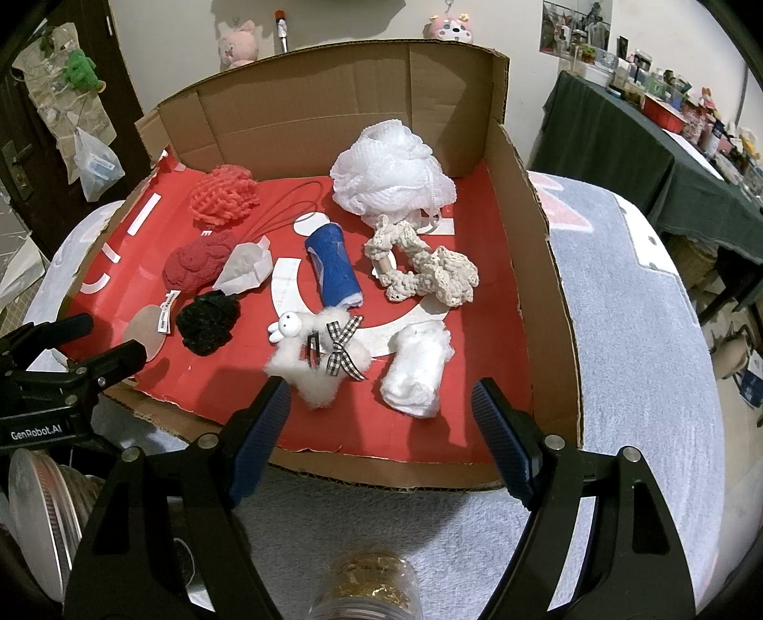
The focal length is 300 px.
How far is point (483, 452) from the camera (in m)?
0.13
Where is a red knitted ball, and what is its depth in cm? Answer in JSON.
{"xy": [195, 262], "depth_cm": 19.2}
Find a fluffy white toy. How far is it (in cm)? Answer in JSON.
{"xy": [317, 356], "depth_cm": 16.2}
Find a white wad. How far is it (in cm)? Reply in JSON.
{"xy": [417, 374], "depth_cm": 14.7}
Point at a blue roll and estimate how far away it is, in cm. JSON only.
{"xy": [334, 266], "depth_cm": 19.4}
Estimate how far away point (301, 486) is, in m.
0.14
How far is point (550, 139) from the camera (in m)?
0.88
